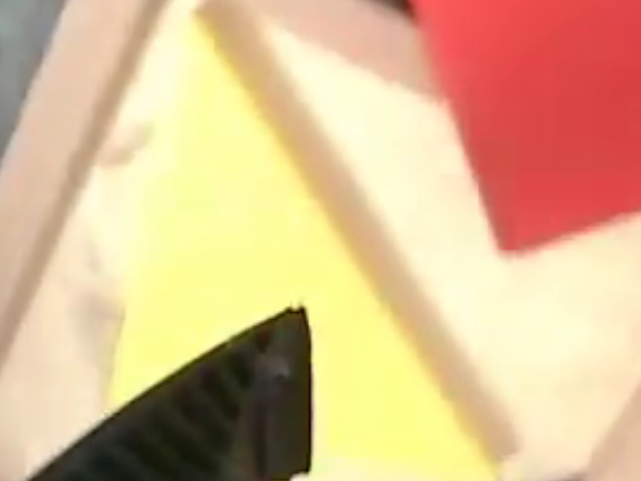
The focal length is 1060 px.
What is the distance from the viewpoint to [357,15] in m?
0.154

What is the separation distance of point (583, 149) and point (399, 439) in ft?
0.195

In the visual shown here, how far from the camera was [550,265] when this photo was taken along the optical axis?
0.570 ft

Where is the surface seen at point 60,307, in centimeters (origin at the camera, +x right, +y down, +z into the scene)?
(-4.3, 1.1, 18.2)

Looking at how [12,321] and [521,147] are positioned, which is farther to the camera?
[12,321]

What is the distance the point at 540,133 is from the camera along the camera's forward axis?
15.6 cm

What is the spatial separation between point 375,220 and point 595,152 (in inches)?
1.46

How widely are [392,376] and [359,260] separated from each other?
21 mm

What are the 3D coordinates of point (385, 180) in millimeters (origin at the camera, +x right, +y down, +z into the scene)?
(10, -10, 169)

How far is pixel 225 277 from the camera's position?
0.569 feet

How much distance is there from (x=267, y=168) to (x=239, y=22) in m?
0.023

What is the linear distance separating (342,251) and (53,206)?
0.046 metres

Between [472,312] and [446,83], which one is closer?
[446,83]

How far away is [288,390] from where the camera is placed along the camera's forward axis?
11.7 centimetres

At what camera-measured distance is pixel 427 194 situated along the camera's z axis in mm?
170

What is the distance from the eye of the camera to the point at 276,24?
156 mm

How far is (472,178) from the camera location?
0.168m

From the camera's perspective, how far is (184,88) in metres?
0.162

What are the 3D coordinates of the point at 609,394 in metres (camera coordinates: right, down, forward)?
(0.050, 0.026, 0.182)

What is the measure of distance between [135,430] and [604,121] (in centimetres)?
8.6
